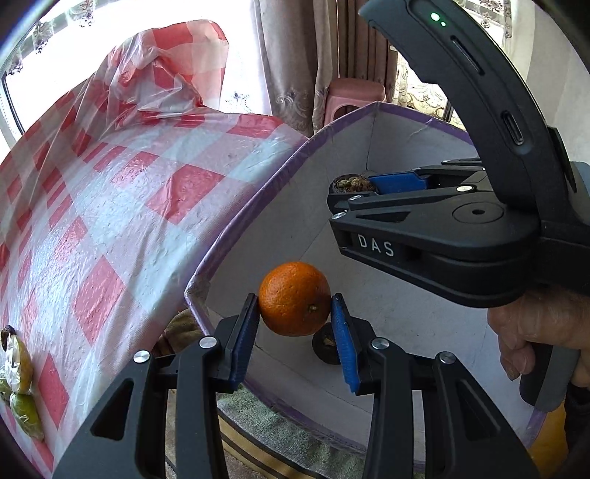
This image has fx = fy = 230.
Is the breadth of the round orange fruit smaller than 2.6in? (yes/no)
Yes.
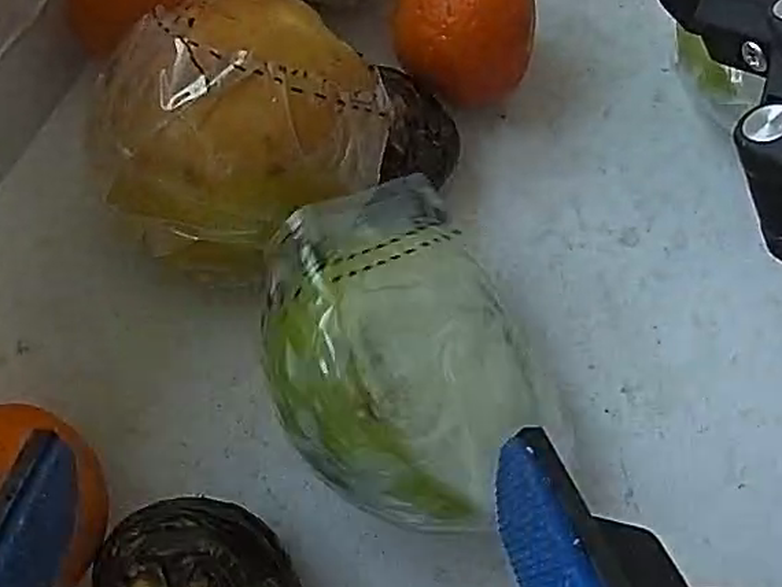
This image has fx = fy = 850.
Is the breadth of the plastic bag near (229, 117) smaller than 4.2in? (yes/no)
Yes.
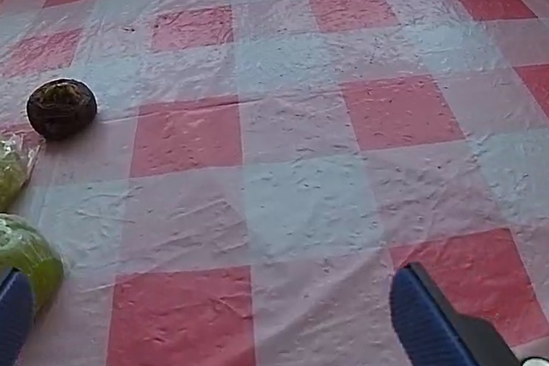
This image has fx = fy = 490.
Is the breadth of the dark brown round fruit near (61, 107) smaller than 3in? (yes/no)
Yes.
